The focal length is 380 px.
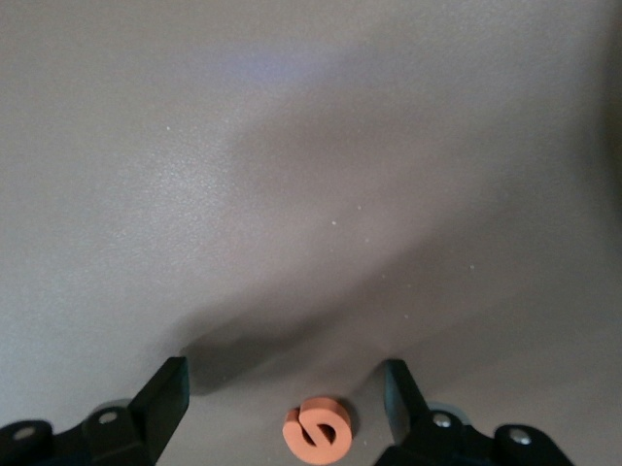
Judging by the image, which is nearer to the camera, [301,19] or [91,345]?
[301,19]

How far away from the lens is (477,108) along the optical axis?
0.125 meters

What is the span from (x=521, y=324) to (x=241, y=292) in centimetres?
10.5

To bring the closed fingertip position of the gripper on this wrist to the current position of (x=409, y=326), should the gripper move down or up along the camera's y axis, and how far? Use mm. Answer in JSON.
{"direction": "up", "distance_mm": 25}

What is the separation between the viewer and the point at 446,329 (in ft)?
0.462

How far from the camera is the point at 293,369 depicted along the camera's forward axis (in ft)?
0.485

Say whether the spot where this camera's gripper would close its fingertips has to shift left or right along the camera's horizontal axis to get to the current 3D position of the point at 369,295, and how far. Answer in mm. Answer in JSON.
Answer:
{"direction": "right", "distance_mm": 32}

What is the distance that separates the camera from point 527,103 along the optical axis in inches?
4.88

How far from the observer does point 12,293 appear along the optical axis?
14.9 centimetres

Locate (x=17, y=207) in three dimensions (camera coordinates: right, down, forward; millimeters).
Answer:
(-113, -10, 142)

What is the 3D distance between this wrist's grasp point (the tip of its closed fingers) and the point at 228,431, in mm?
34

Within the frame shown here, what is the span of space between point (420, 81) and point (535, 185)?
0.176 feet

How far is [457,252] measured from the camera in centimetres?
13.5

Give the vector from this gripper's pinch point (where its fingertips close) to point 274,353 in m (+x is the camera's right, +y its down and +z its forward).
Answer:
(-0.004, -0.013, -0.017)

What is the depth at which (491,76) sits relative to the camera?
0.403 ft

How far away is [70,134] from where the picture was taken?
135mm

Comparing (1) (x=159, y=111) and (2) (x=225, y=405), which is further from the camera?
(2) (x=225, y=405)

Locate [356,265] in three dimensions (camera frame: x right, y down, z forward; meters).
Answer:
(0.016, 0.011, 0.138)

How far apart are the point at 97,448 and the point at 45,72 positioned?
0.407 ft

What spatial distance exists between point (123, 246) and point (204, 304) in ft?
0.124

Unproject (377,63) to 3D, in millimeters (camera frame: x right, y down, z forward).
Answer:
(21, -57, 124)

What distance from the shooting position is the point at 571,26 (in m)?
0.119

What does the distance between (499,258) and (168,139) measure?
0.412 feet

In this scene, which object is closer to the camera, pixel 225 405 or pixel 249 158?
pixel 249 158

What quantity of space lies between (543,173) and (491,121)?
0.084ft
